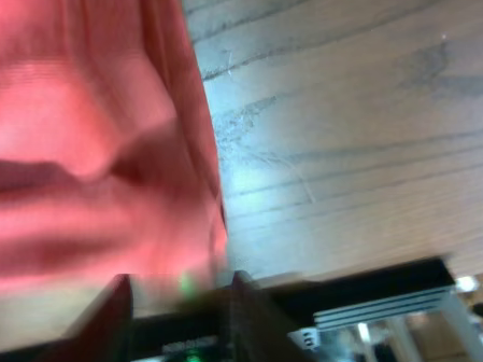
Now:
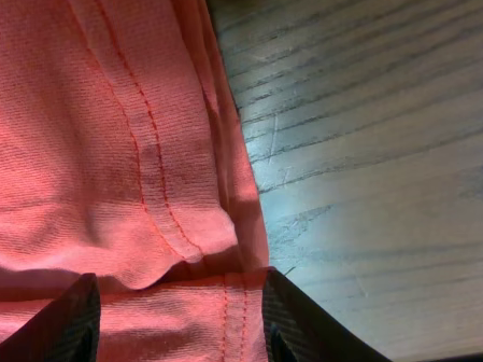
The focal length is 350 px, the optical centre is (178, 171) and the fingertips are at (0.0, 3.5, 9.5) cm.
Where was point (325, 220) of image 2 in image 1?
[271, 114]
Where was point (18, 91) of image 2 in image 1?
out of view
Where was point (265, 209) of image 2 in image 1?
[210, 100]
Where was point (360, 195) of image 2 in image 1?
[305, 84]
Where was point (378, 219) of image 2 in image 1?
[322, 112]
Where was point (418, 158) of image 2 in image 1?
[360, 40]
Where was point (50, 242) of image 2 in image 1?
out of view
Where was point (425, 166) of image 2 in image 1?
[366, 50]
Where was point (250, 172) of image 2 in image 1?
[191, 52]
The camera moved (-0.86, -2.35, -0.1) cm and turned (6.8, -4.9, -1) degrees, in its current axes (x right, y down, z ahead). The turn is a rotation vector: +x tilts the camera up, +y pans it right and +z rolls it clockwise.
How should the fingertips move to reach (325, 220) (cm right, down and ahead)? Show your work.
Same point in image 1: (271, 114)
Lens distortion: small
Without the rotation = (271, 114) rotated by (-6.8, 4.9, 1) degrees = (303, 157)
Parallax in y = 157 - 220 = -63 px
Pixels from centre = 157 - 171 = -14 px
Depth = (focal length * move down - pixels from centre * move ahead) / parallax = (350 * (-2.35) - (-14) * (-0.1)) / (-63) = (-822.5 - 1.4) / (-63) = -823.9 / (-63) = 13.1 cm
Right of the camera = (x - centre x) * depth / focal length = (325 - 178) * 13.1 / 350 = 5.5 cm
Down from the camera = (y - centre y) * depth / focal length = (220 - 171) * 13.1 / 350 = 1.8 cm
From the fingertips = (right, down, depth) - fingertips = (5.5, 1.8, 13.1) - (0.0, 3.5, 9.5) = (5.5, -1.7, 3.6) cm
Between the fingers? no
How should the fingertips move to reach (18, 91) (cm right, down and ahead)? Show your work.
Same point in image 1: out of view, so can't triangulate
Estimated depth ~ 7.9 cm
Right of the camera = (x - centre x) * depth / focal length = (18 - 178) * 7.9 / 350 = -3.6 cm
Down from the camera = (y - centre y) * depth / focal length = (91 - 171) * 7.9 / 350 = -1.8 cm
From the fingertips = (right, down, depth) - fingertips = (-3.6, -1.8, 7.9) - (0.0, 3.5, 9.5) = (-3.6, -5.3, -1.6) cm
Between the fingers? no
